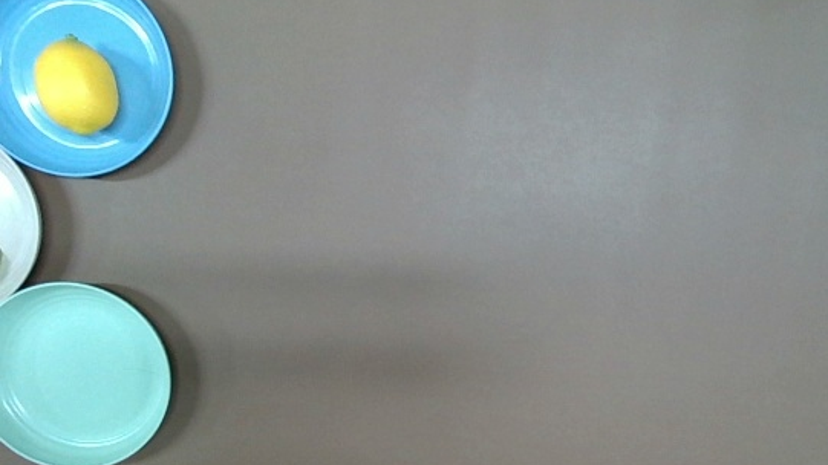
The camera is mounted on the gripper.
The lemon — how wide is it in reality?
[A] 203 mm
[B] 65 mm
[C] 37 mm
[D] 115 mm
B
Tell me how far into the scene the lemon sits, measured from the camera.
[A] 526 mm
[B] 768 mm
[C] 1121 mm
A
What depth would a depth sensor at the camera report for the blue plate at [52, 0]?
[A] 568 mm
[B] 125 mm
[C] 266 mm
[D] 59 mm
A
